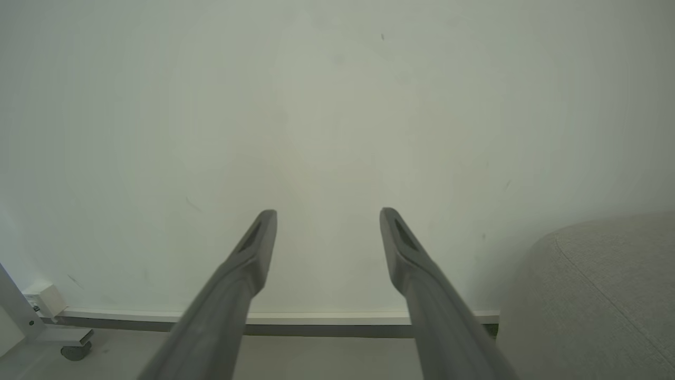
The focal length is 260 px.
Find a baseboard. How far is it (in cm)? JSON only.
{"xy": [387, 318], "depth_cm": 53.3}
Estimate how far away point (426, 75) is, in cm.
35.4
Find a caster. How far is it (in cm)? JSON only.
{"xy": [74, 354], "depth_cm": 60.7}
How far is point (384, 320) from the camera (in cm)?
53.6
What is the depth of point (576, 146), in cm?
35.8
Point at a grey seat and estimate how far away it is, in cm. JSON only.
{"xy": [587, 320], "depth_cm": 22.4}
